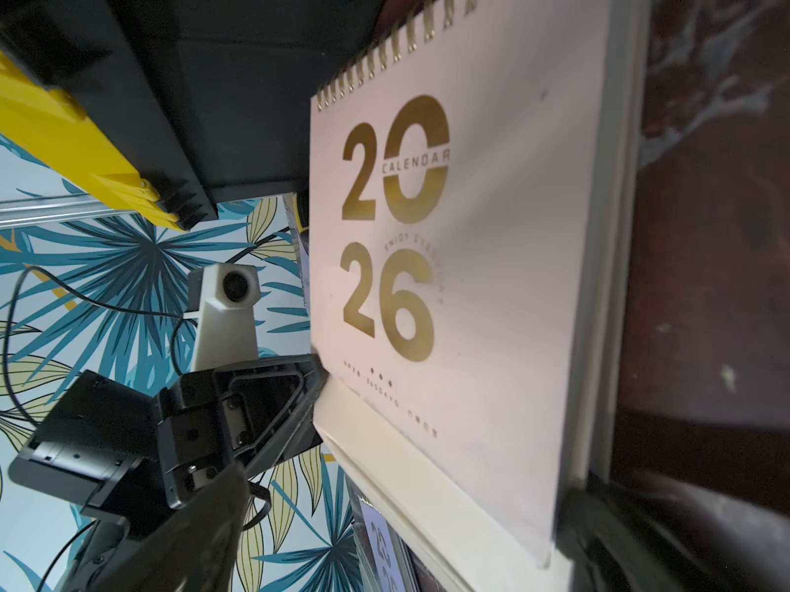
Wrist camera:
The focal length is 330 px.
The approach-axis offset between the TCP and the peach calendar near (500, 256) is 1.0 inches.
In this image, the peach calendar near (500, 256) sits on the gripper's right.
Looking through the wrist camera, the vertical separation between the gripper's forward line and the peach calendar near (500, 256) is 2.2 inches up.
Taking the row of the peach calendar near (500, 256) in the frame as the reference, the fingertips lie below it.
